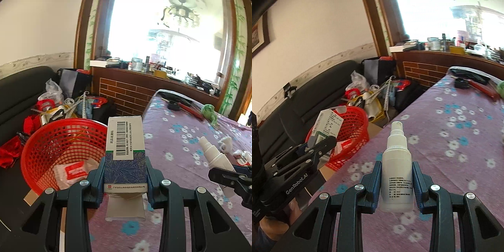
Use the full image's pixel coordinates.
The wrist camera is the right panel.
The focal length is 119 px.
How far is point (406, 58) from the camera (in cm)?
95.1
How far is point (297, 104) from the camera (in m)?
0.780
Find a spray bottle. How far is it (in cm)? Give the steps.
Position in the image: (397, 170)
Opposite edges: (381, 166), (411, 166)
Size in pixels = 411 - 381 = 30 px
True size ~ 2.8 cm
Depth = focal length * true size / size in pixels = 119 * 2.8 / 30 = 11.1 cm
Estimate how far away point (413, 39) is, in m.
0.914
